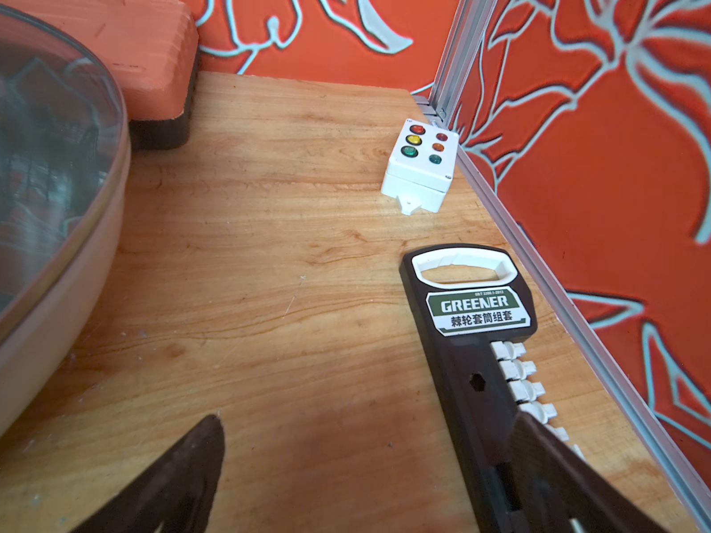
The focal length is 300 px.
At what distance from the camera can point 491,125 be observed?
38.8 centimetres

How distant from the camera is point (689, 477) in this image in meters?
0.212

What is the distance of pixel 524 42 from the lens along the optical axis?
32.7 centimetres

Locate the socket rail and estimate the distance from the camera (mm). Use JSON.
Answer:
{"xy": [477, 319], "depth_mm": 196}

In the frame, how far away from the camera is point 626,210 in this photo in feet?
0.798

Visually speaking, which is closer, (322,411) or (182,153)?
(322,411)

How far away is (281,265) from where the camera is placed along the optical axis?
21.4 cm

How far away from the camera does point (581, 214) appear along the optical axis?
282mm

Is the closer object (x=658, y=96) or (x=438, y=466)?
(x=438, y=466)

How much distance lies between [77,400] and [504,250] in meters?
0.279

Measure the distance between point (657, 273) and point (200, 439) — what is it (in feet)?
1.052

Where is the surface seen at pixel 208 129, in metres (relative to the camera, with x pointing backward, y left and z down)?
(-0.297, 0.144, -0.126)

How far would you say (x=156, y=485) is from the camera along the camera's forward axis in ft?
0.235

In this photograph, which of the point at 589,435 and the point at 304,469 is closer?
the point at 304,469

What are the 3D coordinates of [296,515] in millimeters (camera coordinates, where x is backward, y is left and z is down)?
(-136, 26, 103)

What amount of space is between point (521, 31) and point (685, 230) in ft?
0.861

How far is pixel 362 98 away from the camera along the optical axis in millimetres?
390

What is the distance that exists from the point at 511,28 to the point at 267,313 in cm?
40.9
